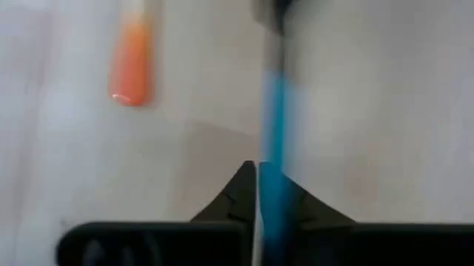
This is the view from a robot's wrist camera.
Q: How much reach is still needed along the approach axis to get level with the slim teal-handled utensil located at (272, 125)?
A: Approximately 2.4 centimetres.
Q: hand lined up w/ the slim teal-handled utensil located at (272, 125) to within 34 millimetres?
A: Yep.
